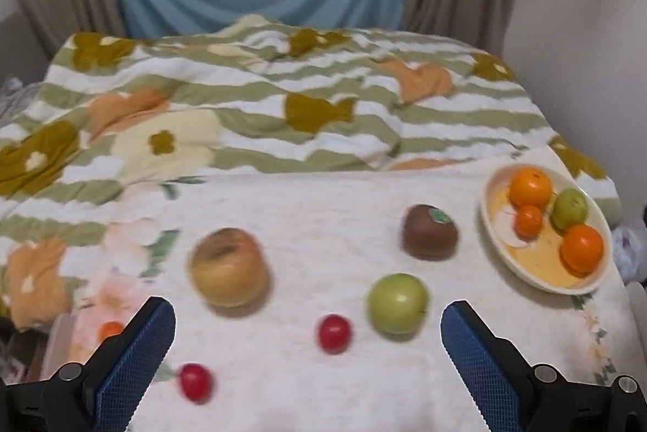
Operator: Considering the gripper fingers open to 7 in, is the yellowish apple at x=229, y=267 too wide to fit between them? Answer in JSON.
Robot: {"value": false}
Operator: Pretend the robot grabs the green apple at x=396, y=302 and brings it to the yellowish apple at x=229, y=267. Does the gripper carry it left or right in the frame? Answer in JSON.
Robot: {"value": "left"}
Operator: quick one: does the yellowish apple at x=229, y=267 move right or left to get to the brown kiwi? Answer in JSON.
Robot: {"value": "right"}
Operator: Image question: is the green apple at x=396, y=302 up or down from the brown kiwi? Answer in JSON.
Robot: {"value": "down"}
